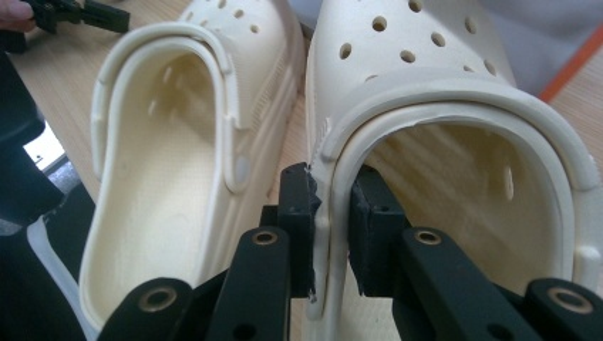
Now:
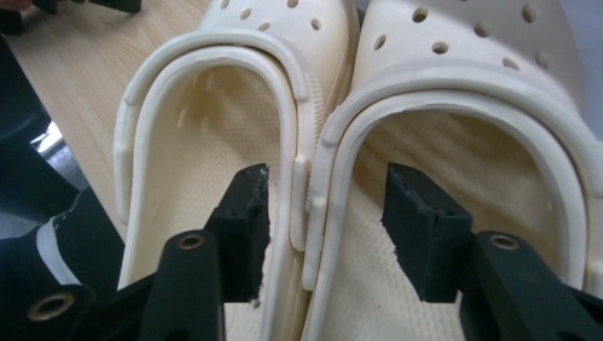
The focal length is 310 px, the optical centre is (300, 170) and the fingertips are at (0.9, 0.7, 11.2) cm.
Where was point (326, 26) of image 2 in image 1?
[263, 30]
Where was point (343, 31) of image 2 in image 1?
[279, 36]
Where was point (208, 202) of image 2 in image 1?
[172, 172]
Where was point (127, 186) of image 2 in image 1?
[101, 149]
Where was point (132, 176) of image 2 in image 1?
[107, 141]
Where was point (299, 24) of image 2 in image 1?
[242, 29]
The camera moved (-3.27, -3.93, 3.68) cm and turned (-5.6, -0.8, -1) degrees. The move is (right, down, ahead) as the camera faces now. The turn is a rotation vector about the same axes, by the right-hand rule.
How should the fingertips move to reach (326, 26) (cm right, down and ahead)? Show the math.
Match in image 1: (263, 30)
Lens distortion: small
Without the rotation = (263, 30) rotated by (5.6, 0.8, 1) degrees = (268, -9)
Disparity in x = 268 − 326 = -58 px
Pixels from centre = 268 − 300 = -32 px
Depth = (focal length × move right − pixels from centre × move ahead) / disparity = (310 × (-3.27) − (-32) × 3.68) / (-58) = (-1013.7 − (-117.76)) / (-58) = -895.94 / (-58) = 15.4 cm
Right of the camera = (x − centre x) × depth / focal length = (326 − 300) × 15.4 / 310 = 1.3 cm
Down from the camera = (y − centre y) × depth / focal length = (26 − 170) × 15.4 / 310 = -7.2 cm
Offset = (right, down, depth) − fingertips = (1.3, -7.2, 15.4) − (0.9, 0.7, 11.2) = (0.4, -7.9, 4.2) cm
Would the fingertips close on that exact spot? no
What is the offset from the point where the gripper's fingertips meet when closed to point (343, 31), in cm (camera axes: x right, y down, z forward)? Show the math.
Match in image 1: (279, 36)
Lens distortion: small
Without the rotation = (279, 36) rotated by (5.6, 0.8, 1) degrees = (285, -2)
Disparity in x = 285 − 343 = -58 px
Pixels from centre = 285 − 300 = -15 px
Depth = (focal length × move right − pixels from centre × move ahead) / disparity = (310 × (-3.27) − (-15) × 3.68) / (-58) = (-1013.7 − (-55.2)) / (-58) = -958.5 / (-58) = 16.5 cm
Right of the camera = (x − centre x) × depth / focal length = (343 − 300) × 16.5 / 310 = 2.3 cm
Down from the camera = (y − centre y) × depth / focal length = (31 − 170) × 16.5 / 310 = -7.4 cm
Offset = (right, down, depth) − fingertips = (2.3, -7.4, 16.5) − (0.9, 0.7, 11.2) = (1.4, -8.1, 5.3) cm
Would the fingertips close on that exact spot? no
